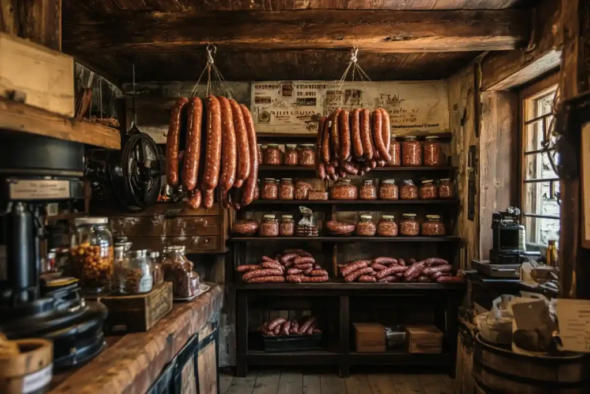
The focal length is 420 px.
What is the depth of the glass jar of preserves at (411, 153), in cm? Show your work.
Edge pixels: (411, 136), (411, 166)
Actual size ≈ 28.2 cm
Size in pixels = 166 - 136 = 30 px
Depth = focal length × actual size / size in pixels = 420 × 28.2 / 30 = 394.8 cm
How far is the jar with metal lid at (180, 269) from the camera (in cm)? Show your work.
Edge pixels: (166, 247), (191, 299)
Actual size ≈ 29.9 cm
Size in pixels = √((191 - 166)² + (299 - 247)²) = 58 px
Depth = focal length × actual size / size in pixels = 420 × 29.9 / 58 = 216.5 cm
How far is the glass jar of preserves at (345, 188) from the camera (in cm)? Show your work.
Edge pixels: (329, 191), (357, 191)
Actual size ≈ 26.3 cm
Size in pixels = 357 - 329 = 28 px
Depth = focal length × actual size / size in pixels = 420 × 26.3 / 28 = 394.5 cm
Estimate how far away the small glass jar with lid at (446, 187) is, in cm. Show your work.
Edge pixels: (445, 178), (445, 198)
Actual size ≈ 18.7 cm
Size in pixels = 198 - 178 = 20 px
Depth = focal length × actual size / size in pixels = 420 × 18.7 / 20 = 392.7 cm
